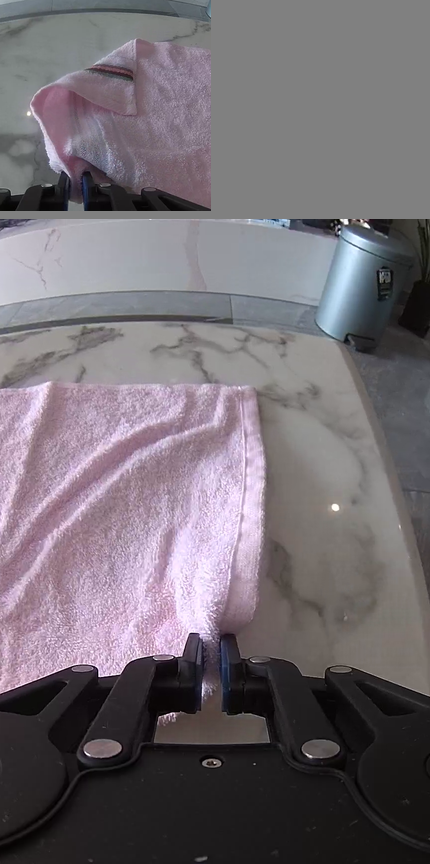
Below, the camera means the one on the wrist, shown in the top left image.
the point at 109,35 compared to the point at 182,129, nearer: point at 182,129
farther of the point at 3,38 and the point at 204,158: point at 3,38
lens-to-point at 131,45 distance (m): 0.281
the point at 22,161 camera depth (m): 0.187
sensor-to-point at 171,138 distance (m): 0.213
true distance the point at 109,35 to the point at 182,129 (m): 0.179
